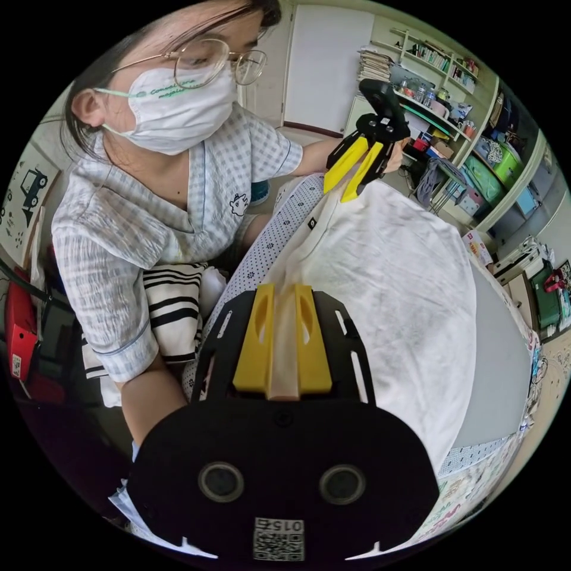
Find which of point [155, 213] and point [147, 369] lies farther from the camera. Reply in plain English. In this photo, of point [155, 213] and point [147, 369], the more distant one is point [155, 213].
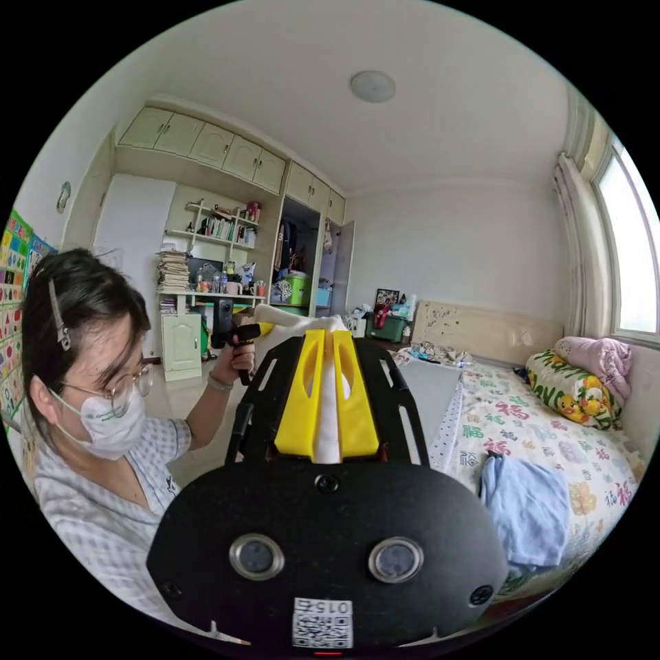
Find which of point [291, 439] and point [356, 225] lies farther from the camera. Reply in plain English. In this photo, of point [291, 439] and point [356, 225], the more distant one is point [356, 225].
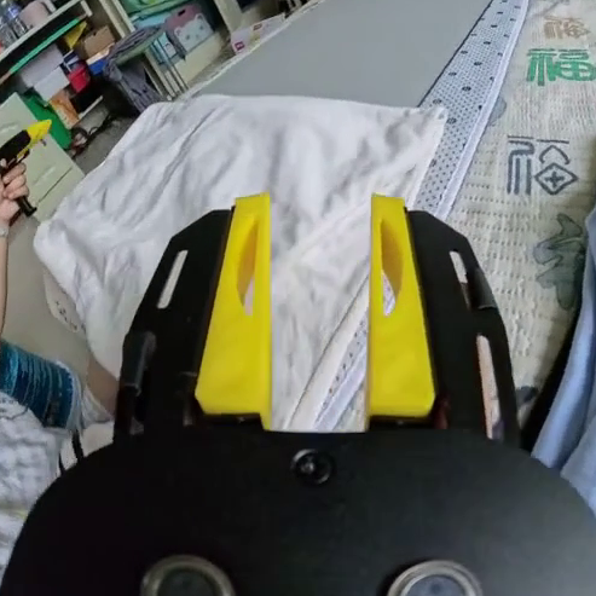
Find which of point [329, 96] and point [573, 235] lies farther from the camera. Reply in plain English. In this photo, of point [329, 96] and point [573, 235], the more distant one is point [329, 96].
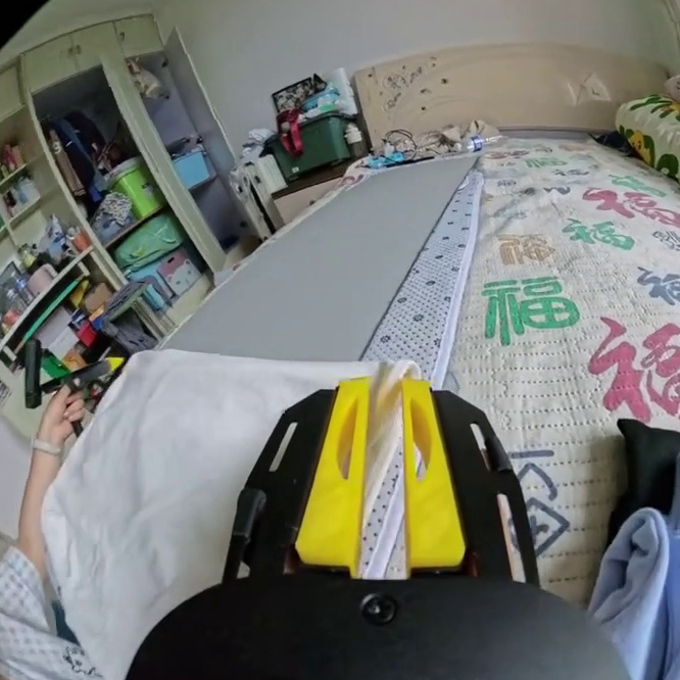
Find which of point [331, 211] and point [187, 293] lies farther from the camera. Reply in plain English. In this photo, of point [331, 211] and point [187, 293], the more distant one is point [187, 293].
